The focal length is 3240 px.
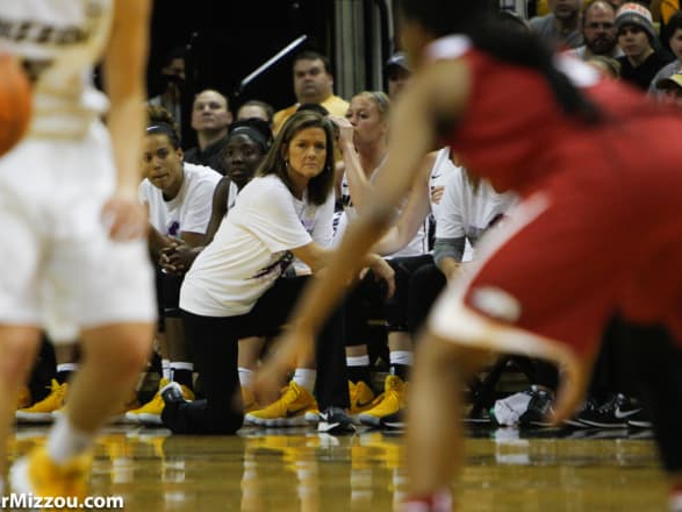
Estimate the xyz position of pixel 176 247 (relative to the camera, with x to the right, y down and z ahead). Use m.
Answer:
(-0.91, -0.05, 17.90)

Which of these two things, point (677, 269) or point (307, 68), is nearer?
point (677, 269)

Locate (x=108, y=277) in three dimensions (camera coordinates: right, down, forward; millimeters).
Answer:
(-505, 47, 7033)

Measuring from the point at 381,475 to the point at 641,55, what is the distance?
7255 millimetres

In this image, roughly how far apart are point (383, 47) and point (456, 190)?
7.95 meters

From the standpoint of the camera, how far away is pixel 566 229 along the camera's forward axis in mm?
6166

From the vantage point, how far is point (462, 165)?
15.8 metres

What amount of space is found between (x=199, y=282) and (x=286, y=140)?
0.86 m

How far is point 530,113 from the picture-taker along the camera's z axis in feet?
20.5

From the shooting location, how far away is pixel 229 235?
1658 centimetres

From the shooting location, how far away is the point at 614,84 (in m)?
6.64

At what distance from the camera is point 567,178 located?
6.19 m

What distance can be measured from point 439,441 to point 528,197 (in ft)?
1.72

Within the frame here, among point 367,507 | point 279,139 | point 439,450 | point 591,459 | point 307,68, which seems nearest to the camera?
point 439,450

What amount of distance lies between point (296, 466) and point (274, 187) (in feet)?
12.5

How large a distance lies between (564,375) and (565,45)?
16.6ft

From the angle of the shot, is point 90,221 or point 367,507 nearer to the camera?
point 90,221

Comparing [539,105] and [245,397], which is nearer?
[539,105]

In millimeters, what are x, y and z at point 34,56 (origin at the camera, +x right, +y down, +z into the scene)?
(-671, -436, 7071)

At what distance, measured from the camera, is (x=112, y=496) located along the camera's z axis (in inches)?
411

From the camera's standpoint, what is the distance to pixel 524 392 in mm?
16035

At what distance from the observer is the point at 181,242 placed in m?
18.2

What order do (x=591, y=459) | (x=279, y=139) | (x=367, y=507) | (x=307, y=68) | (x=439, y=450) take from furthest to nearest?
(x=307, y=68) → (x=279, y=139) → (x=591, y=459) → (x=367, y=507) → (x=439, y=450)
